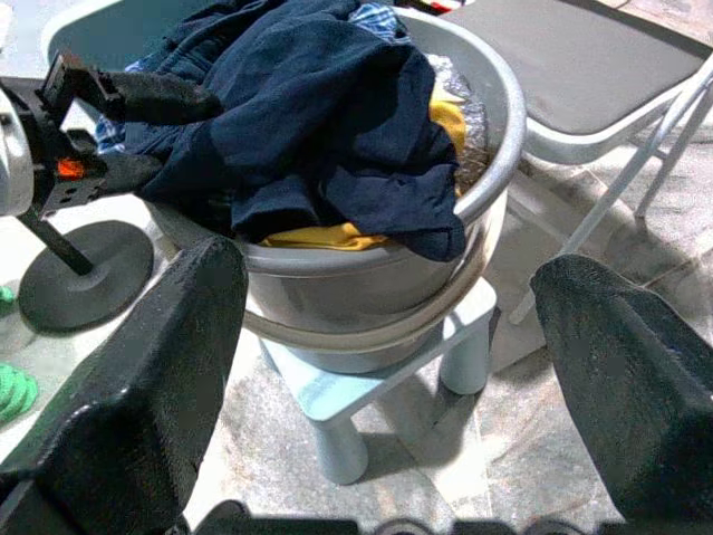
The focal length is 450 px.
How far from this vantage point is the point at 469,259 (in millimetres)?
433

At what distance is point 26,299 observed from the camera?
97.1 centimetres

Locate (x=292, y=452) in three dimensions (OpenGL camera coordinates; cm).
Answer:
(-10.9, -31.7, -77.6)

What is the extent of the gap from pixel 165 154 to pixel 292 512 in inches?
24.65

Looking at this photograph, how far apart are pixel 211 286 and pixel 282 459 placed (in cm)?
76.8

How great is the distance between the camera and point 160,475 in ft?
0.213

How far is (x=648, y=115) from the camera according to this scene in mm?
600

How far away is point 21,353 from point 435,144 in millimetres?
1006

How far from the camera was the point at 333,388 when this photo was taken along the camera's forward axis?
0.555 metres

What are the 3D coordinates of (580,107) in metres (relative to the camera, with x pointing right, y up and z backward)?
(0.294, 0.209, -0.591)

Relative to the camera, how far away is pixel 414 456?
76.1cm

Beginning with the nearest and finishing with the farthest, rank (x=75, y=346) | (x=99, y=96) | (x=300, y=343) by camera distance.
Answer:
(x=99, y=96), (x=300, y=343), (x=75, y=346)

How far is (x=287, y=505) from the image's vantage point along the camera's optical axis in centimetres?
73.3

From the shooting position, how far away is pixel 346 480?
0.721 m

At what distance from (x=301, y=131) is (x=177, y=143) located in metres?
0.093

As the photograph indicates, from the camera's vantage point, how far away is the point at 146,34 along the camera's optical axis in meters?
0.431

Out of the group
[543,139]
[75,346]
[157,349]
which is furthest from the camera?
[75,346]

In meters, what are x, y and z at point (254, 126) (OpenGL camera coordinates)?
(-0.059, 0.082, -0.262)

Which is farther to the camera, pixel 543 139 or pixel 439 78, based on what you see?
pixel 543 139

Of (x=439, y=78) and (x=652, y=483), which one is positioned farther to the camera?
(x=439, y=78)

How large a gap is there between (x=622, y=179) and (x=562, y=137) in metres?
0.183

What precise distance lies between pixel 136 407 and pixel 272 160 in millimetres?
226

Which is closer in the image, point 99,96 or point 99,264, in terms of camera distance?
point 99,96
